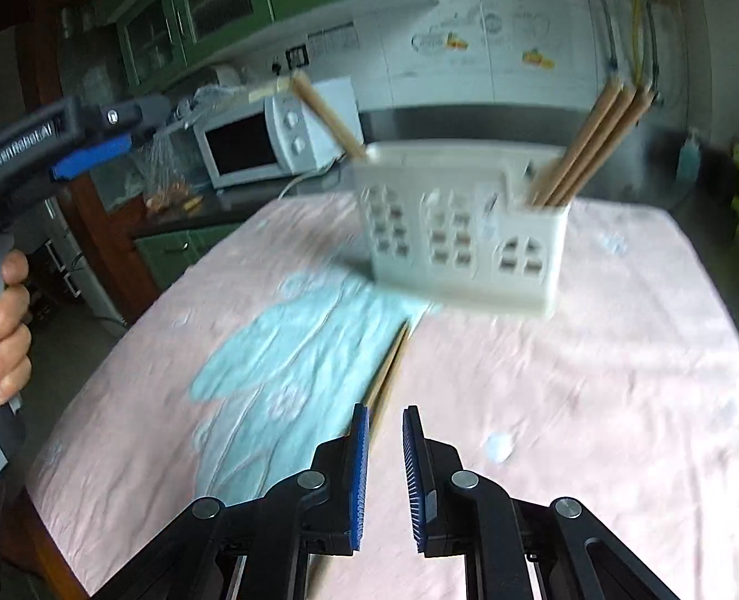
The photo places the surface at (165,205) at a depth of 106 cm.
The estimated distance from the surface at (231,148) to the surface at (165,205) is 38 cm.
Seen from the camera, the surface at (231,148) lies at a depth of 91 cm.
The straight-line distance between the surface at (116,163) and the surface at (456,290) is 147 cm.
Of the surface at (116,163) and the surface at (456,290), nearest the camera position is the surface at (456,290).
